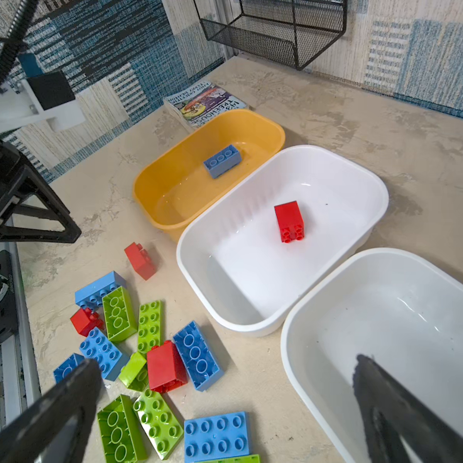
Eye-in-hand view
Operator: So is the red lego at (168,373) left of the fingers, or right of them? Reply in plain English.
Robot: The answer is left.
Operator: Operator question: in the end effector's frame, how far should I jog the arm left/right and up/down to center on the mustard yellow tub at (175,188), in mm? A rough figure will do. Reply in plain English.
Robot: It's 91 millimetres to the left and 72 millimetres down.
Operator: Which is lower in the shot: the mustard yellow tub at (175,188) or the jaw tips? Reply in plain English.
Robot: In the shot, the jaw tips appear lower than the mustard yellow tub at (175,188).
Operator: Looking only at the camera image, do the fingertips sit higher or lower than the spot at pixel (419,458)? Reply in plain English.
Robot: In the camera image, the fingertips appear higher than the spot at pixel (419,458).
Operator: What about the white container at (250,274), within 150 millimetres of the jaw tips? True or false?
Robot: False.
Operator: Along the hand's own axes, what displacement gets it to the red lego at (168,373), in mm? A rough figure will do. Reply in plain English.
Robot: The fingertips will meet the red lego at (168,373) after a gripper-frame move of 61 millimetres to the left, 171 millimetres down and 124 millimetres forward.
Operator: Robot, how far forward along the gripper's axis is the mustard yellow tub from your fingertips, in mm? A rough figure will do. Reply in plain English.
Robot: The mustard yellow tub is 407 millimetres ahead.
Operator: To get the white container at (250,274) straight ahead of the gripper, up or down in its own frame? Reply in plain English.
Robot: To aim directly at the white container at (250,274), the end effector must shift, in its own frame, down.
